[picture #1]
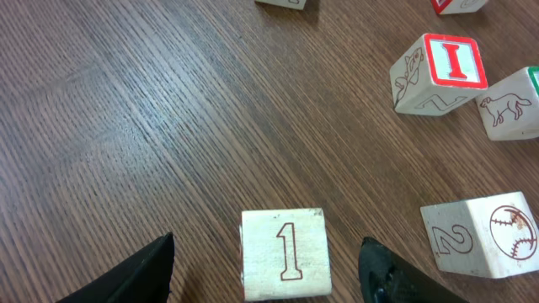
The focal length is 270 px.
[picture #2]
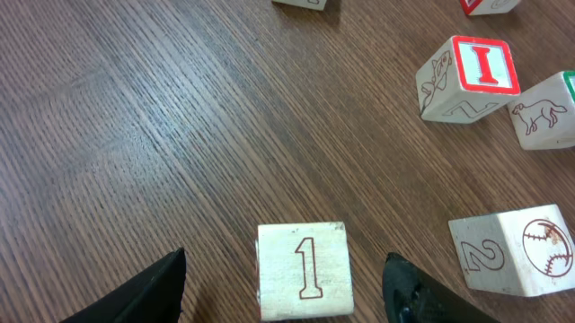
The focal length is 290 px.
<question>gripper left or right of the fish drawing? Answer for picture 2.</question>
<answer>Left.</answer>
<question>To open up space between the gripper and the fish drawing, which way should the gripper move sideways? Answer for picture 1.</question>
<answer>Left.</answer>
